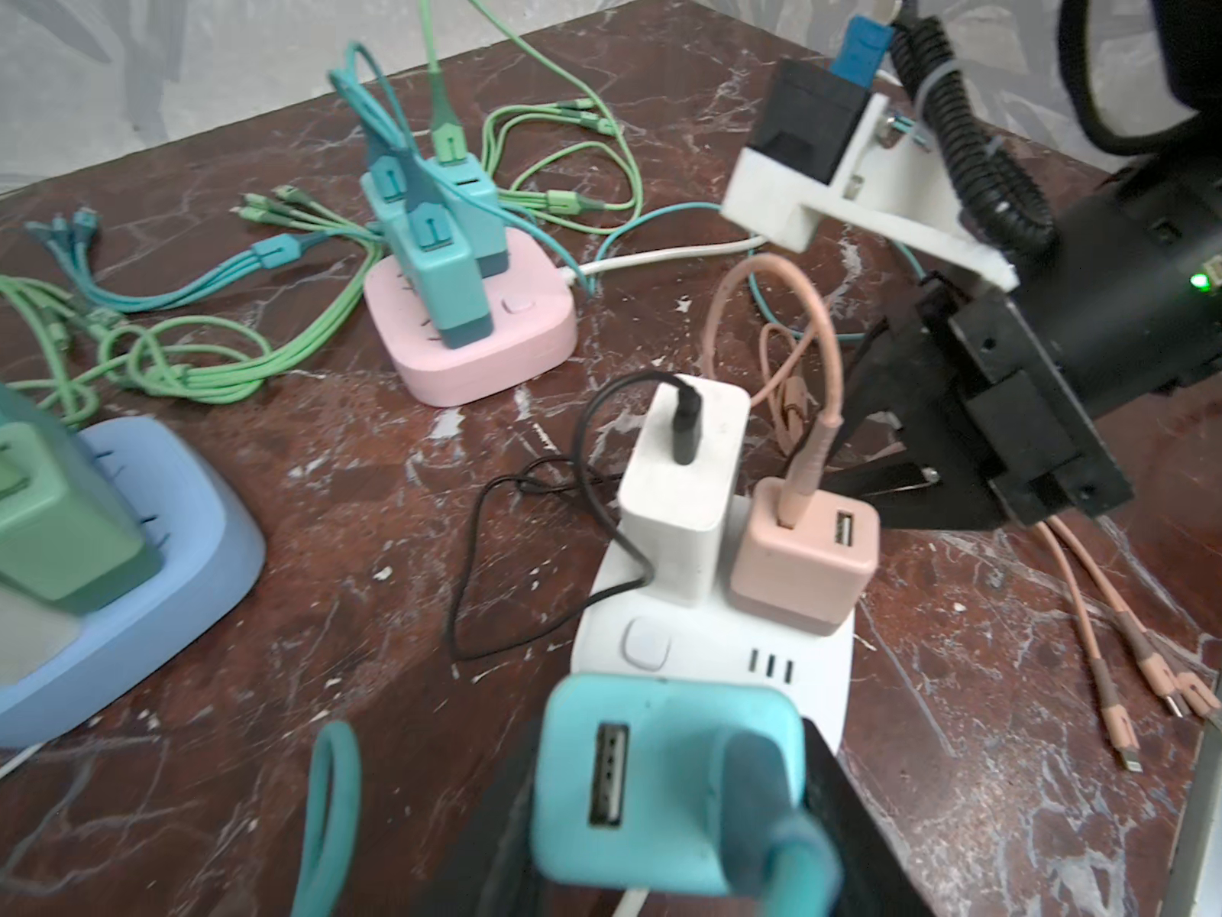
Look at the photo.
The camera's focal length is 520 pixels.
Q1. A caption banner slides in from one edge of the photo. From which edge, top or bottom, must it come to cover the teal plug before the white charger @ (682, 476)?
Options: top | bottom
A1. bottom

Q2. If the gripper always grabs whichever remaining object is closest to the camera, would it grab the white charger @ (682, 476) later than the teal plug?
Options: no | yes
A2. yes

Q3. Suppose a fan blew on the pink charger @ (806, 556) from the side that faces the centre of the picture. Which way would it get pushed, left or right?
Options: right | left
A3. right

